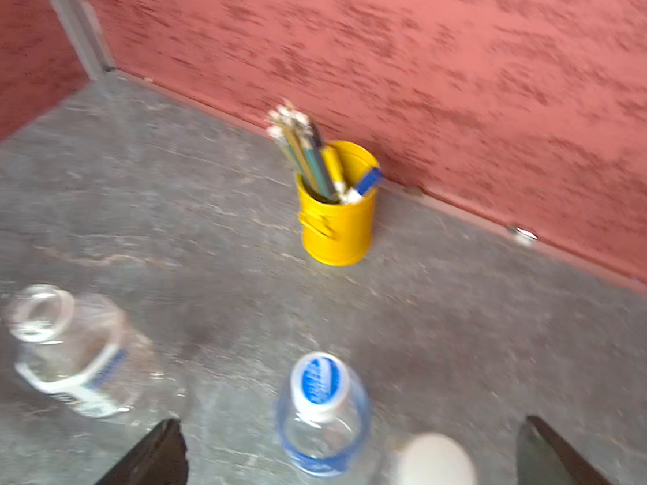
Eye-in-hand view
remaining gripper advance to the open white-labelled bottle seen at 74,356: 4.8 inches.
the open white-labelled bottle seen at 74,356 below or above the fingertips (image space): Above.
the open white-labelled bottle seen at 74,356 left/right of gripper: Left.
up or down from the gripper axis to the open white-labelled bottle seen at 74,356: Down.
